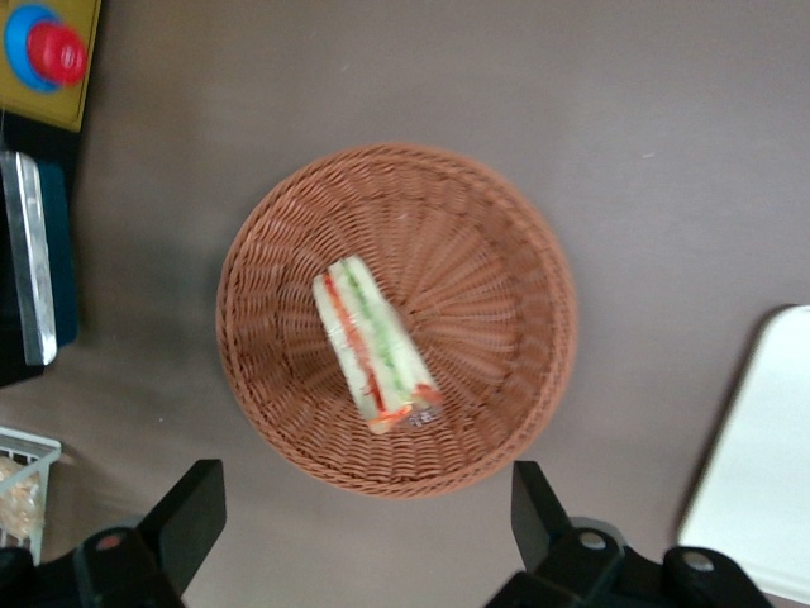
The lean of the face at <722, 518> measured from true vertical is 89 degrees.
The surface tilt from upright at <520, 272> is 30 degrees.
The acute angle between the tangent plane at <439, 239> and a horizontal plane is 4 degrees.
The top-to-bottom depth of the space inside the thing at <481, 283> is 4.3 cm.
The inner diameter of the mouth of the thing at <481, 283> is 27.4 cm.
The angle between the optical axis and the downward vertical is 11 degrees.
